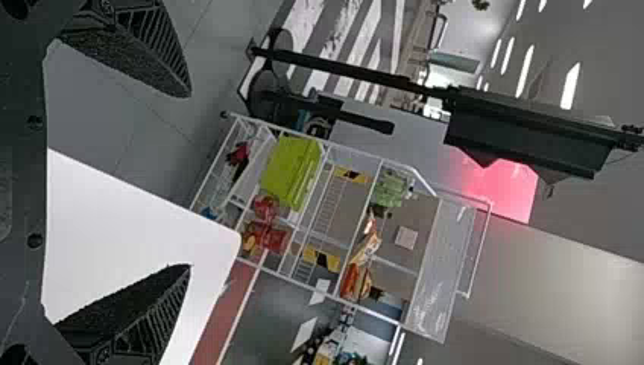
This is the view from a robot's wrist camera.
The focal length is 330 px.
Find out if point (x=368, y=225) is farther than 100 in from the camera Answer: no
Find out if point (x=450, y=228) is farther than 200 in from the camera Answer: no
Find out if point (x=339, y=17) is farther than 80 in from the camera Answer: yes
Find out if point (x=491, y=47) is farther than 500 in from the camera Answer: no
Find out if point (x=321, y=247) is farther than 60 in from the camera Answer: yes
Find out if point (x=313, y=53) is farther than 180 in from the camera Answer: no
